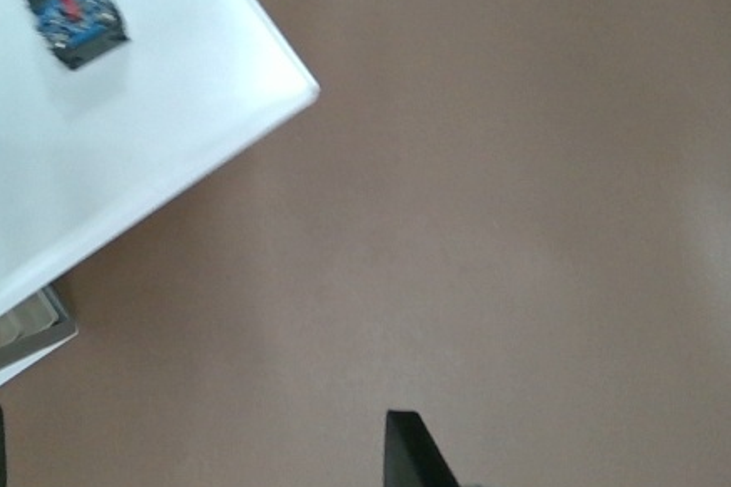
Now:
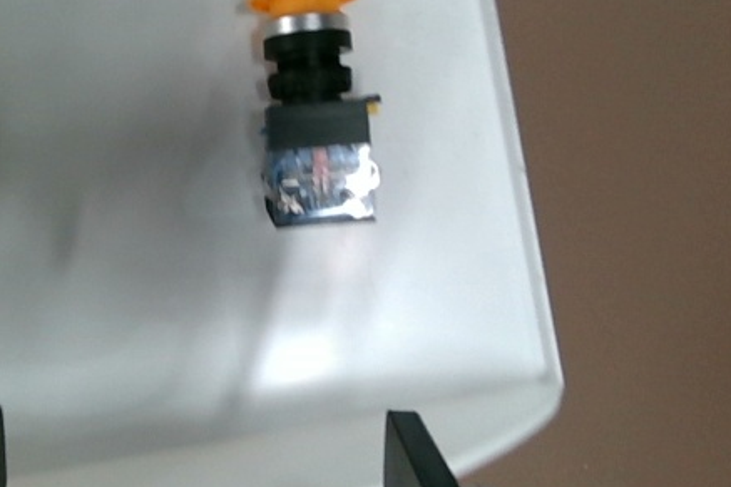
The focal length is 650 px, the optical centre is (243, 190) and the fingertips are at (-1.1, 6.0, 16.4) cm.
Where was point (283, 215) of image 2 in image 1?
[65, 51]
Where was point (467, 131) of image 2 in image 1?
out of view
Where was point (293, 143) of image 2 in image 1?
out of view
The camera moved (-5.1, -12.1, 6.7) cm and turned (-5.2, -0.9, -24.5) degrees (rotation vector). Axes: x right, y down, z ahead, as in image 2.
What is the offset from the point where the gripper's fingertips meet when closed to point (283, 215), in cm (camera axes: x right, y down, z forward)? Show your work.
Same point in image 1: (65, 51)
Lens distortion: small
With the camera's turn undone = (65, 51) rotated by (5.2, 0.9, 24.5) degrees = (159, -71)
Parallax in y = -71 - 215 = -286 px
Pixels from centre = -71 - 190 = -261 px
Depth = (focal length · move down - pixels from centre · move ahead) / parallax = (650 · (-12.1) - (-261) · 6.7) / (-286) = (-7865 - (-1748.7)) / (-286) = -6116.3 / (-286) = 21.4 cm
Right of the camera = (x - centre x) · depth / focal length = (283 - 243) · 21.4 / 650 = 1.3 cm
Down from the camera = (y - centre y) · depth / focal length = (215 - 190) · 21.4 / 650 = 0.8 cm
Offset = (right, down, depth) - fingertips = (1.3, 0.8, 21.4) - (-1.1, 6.0, 16.4) = (2.4, -5.2, 5.0) cm
Would closing now pinch that exact spot? no
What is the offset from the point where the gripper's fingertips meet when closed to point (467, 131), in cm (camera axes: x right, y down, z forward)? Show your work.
Same point in image 1: out of view, so can't triangulate
Depth ≈ 23.5 cm
Right of the camera = (x - centre x) · depth / focal length = (467 - 243) · 23.5 / 650 = 8.1 cm
Down from the camera = (y - centre y) · depth / focal length = (131 - 190) · 23.5 / 650 = -2.1 cm
Offset = (right, down, depth) - fingertips = (8.1, -2.1, 23.5) - (-1.1, 6.0, 16.4) = (9.2, -8.1, 7.1) cm
Would closing now pinch that exact spot? no
